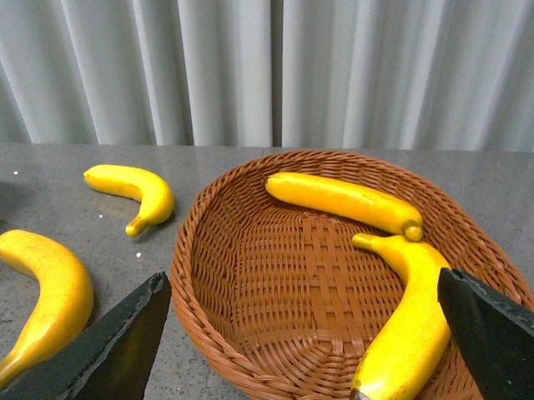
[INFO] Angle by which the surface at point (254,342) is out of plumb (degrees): 87 degrees
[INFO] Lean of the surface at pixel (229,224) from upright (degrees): 31 degrees
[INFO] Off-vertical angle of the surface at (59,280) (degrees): 87 degrees
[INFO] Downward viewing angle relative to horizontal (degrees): 29 degrees
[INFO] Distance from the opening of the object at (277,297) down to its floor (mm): 58 mm
